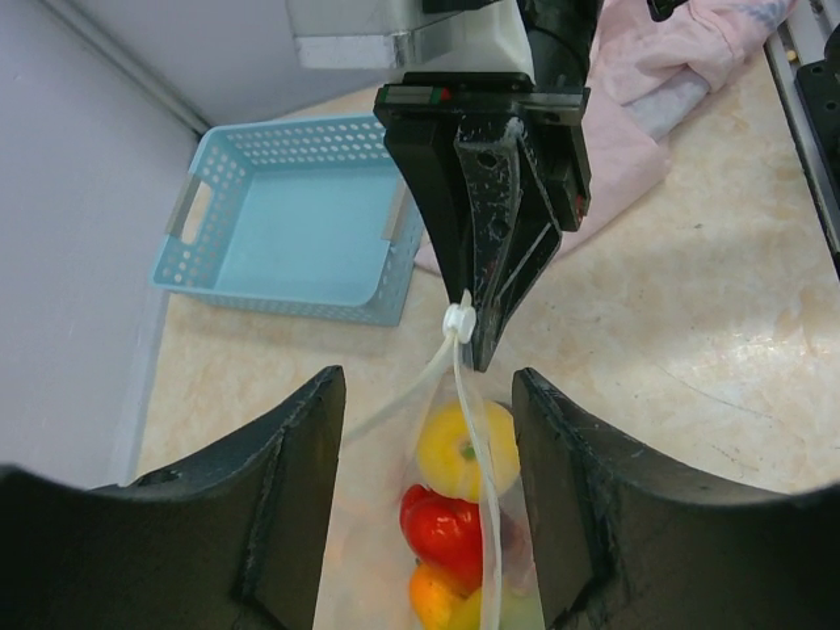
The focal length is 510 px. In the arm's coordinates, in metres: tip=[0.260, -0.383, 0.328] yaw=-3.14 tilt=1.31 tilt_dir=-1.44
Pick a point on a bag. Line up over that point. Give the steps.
Bag: at (429, 534)
Spot straight below the gripper: (601, 481)
Error right in the picture ≈ -0.085 m
Error up in the picture ≈ -0.040 m
Picture right, in the arm's axes = (cos(yaw), sin(yaw)) = (cos(-3.14), sin(-3.14)) = (-1.000, -0.002)
Picture up, in the arm's axes = (-sin(yaw), cos(yaw)) = (0.002, -1.000)
Move = error right × picture right + error up × picture up = -0.085 × (-1.000, -0.002) + (-0.040) × (0.002, -1.000) = (0.085, 0.040) m
Target = tip + move = (0.260, -0.383) + (0.085, 0.040) = (0.345, -0.343) m
Length of the move = √(0.085² + 0.040²) = 0.094 m
Lined up to begin with (within 0.02 m)? 0.094 ≥ 0.02, so no
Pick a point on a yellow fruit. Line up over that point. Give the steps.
Yellow fruit: at (448, 462)
Spot straight below the gripper: (601, 481)
Error right in the picture ≈ -0.055 m
Error up in the picture ≈ -0.004 m
Picture right, in the arm's axes = (cos(yaw), sin(yaw)) = (cos(-3.14), sin(-3.14)) = (-1.000, -0.002)
Picture up, in the arm's axes = (-sin(yaw), cos(yaw)) = (0.002, -1.000)
Move = error right × picture right + error up × picture up = -0.055 × (-1.000, -0.002) + (-0.004) × (0.002, -1.000) = (0.055, 0.004) m
Target = tip + move = (0.260, -0.383) + (0.055, 0.004) = (0.315, -0.379) m
Length of the move = √(0.055² + 0.004²) = 0.055 m
Lined up to begin with (within 0.02 m)? 0.055 ≥ 0.02, so no
